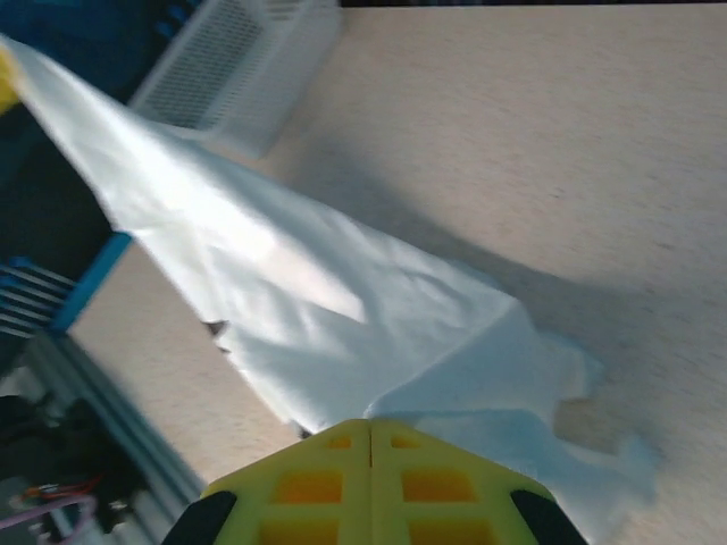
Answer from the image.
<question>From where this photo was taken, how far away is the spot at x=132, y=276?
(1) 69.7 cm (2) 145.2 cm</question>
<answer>(1) 69.7 cm</answer>
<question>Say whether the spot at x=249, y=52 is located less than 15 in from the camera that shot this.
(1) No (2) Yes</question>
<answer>(1) No</answer>
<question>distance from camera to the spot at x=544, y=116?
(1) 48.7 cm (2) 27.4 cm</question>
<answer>(1) 48.7 cm</answer>
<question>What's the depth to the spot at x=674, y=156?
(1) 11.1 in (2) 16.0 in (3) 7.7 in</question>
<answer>(2) 16.0 in</answer>
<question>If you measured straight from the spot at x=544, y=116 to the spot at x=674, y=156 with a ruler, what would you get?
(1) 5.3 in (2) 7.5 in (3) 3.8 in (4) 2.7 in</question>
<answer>(1) 5.3 in</answer>
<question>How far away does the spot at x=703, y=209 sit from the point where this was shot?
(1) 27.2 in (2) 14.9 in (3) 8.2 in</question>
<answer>(2) 14.9 in</answer>
